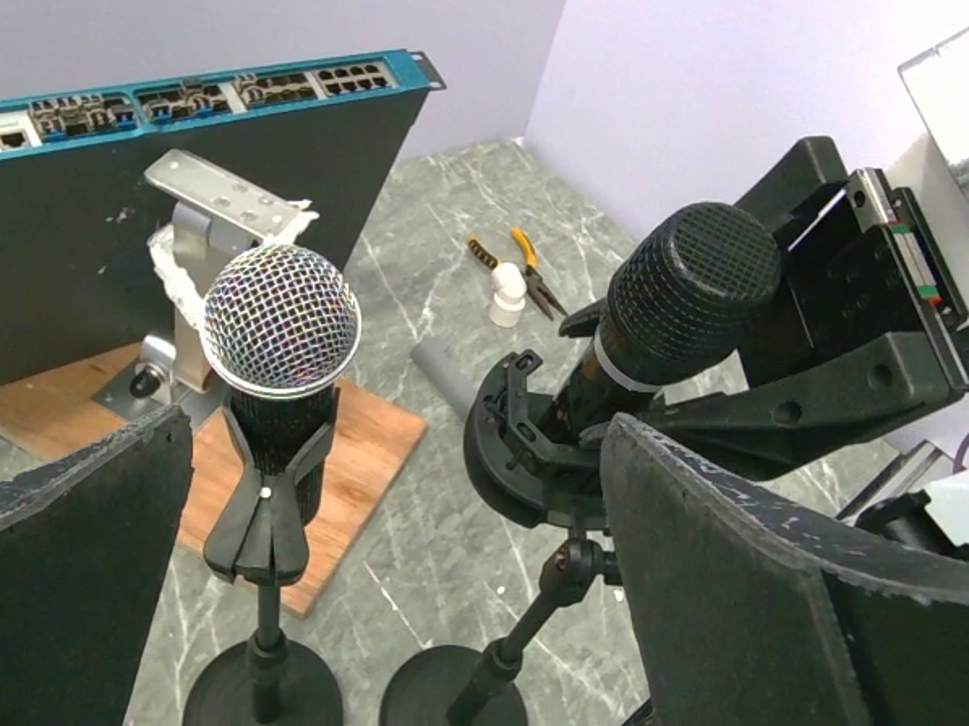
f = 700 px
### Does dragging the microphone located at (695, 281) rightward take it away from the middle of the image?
yes

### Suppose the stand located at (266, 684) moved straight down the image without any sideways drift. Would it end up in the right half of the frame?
no

